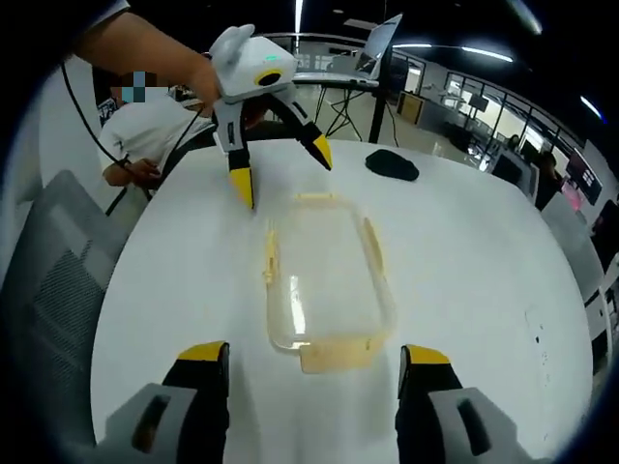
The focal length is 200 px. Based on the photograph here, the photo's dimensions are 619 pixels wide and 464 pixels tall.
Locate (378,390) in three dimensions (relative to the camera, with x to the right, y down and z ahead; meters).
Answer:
(0.054, 0.115, 0.127)

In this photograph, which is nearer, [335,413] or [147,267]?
[335,413]

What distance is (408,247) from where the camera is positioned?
22.3 centimetres

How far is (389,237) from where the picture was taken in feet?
0.762

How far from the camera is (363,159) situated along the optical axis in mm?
364

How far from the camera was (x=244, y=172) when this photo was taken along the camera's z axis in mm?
201

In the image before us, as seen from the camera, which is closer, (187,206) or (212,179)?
(187,206)

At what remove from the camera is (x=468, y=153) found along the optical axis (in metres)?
2.781

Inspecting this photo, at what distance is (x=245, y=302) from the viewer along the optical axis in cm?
17.3

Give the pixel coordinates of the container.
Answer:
(327, 275)

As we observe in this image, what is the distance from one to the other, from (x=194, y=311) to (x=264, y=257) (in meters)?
0.089

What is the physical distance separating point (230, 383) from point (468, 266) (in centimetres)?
29.6

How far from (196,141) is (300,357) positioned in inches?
29.36

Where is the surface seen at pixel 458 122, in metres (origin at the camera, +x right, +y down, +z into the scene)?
(3.047, -2.562, 2.762)

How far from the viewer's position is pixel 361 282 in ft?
0.626

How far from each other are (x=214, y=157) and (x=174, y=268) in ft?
0.883

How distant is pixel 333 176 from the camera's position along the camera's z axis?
1.021 ft

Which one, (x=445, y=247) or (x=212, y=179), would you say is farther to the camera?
(x=212, y=179)
